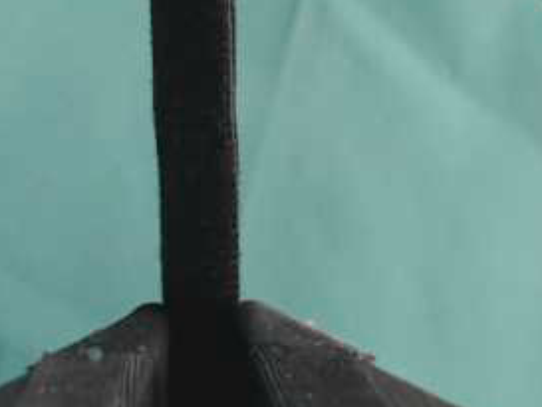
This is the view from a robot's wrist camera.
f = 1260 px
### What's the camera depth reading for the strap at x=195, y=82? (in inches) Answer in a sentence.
In camera coordinates, the strap at x=195, y=82 has a depth of 6.0 inches.

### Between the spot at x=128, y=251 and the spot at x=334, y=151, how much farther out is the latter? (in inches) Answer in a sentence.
The spot at x=334, y=151 is farther from the camera than the spot at x=128, y=251 by 4.1 inches.

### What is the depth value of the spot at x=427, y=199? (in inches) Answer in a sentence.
The camera is separated from the spot at x=427, y=199 by 21.3 inches.

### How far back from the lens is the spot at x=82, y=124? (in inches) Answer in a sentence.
Along the camera's viewing axis, the spot at x=82, y=124 is 17.1 inches out.

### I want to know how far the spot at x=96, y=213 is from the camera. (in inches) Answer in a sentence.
The depth of the spot at x=96, y=213 is 16.4 inches.

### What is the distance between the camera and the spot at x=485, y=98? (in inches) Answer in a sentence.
The depth of the spot at x=485, y=98 is 24.0 inches.

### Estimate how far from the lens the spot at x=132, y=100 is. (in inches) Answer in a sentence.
The picture puts the spot at x=132, y=100 at a depth of 18.1 inches.

